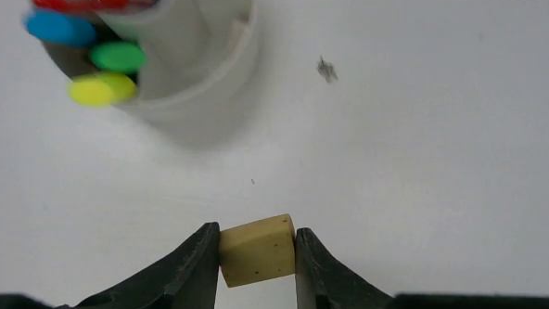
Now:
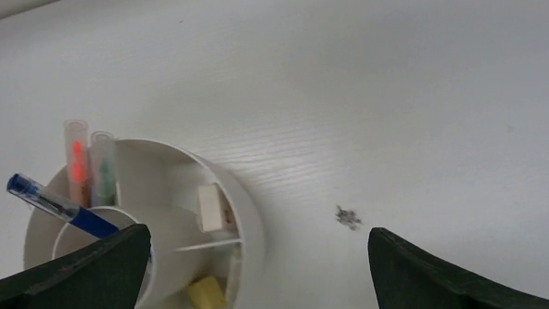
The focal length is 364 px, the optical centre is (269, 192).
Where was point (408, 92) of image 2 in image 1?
out of view
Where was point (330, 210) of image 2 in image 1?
[314, 56]
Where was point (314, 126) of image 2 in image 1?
out of view
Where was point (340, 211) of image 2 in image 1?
[322, 61]
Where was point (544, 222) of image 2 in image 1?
[477, 120]
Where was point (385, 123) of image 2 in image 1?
[382, 0]
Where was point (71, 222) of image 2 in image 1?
out of view
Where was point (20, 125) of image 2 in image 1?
out of view
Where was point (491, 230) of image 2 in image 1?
[436, 114]
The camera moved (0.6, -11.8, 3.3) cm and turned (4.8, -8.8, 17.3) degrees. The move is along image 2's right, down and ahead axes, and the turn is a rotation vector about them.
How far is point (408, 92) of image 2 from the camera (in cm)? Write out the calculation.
Match in image 1: out of view, so can't triangulate
Depth ≈ 27.9 cm
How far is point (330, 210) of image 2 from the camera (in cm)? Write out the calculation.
Match in image 1: (314, 56)
Lens distortion: small
With the camera's turn undone = (314, 56) rotated by (-4.8, 8.8, -17.3) degrees = (331, 71)
Parallax in y = 71 - 210 = -139 px
Pixels from centre = 71 - 192 = -121 px
Depth = (focal length × move down - pixels from centre × move ahead) / parallax = (364 × (-11.8) - (-121) × 3.3) / (-139) = (-4295.2 - (-399.3)) / (-139) = -3895.9 / (-139) = 28.0 cm
